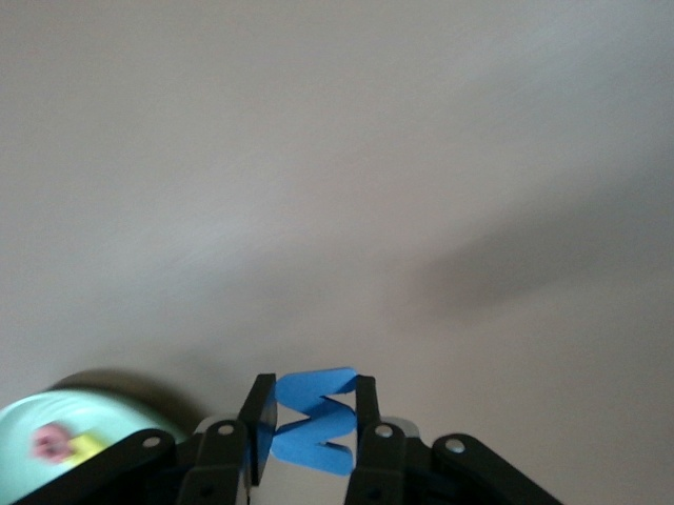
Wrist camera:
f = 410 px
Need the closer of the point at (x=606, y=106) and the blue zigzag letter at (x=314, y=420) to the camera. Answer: The blue zigzag letter at (x=314, y=420)
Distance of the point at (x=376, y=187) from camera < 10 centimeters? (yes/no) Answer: No
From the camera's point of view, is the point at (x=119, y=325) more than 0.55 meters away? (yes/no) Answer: No
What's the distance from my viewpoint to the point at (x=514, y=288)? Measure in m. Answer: About 0.237 meters
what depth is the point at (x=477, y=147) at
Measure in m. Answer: About 0.223 meters
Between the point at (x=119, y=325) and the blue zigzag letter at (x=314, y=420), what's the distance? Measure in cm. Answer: About 20.5 centimeters
